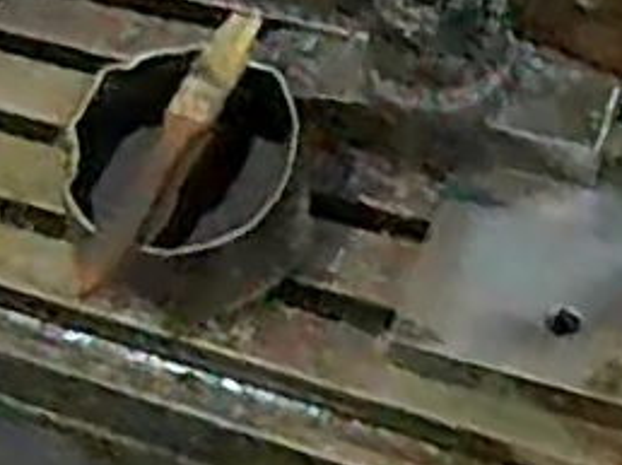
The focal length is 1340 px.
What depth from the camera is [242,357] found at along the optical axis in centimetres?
56.0

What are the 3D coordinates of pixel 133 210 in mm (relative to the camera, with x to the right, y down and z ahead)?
(-72, -9, 544)

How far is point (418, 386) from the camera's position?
551mm

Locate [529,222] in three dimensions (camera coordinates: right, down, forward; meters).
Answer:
(0.092, -0.004, 0.574)

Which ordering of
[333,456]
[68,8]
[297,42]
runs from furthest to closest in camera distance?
[68,8] > [297,42] > [333,456]

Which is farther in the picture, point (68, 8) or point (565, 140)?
point (68, 8)

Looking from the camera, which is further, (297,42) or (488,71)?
(297,42)

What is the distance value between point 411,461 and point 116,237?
0.480ft

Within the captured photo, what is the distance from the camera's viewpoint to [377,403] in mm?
554

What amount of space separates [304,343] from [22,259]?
0.441 ft

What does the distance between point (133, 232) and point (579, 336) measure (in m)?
0.182

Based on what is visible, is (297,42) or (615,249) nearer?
(615,249)

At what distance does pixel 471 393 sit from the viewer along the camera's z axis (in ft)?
1.781

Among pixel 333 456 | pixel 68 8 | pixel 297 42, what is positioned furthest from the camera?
pixel 68 8

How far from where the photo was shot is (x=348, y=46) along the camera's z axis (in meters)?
0.617

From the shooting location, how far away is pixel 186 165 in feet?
1.865

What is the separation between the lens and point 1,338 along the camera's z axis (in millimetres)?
596

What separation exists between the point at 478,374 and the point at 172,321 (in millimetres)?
128

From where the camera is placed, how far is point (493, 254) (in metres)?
0.568

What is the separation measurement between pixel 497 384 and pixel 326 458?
74mm

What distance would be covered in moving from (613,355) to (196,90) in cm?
20.4

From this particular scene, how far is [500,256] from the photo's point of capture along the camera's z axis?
566mm

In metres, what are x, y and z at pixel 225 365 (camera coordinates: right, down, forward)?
(-0.036, 0.055, 0.561)
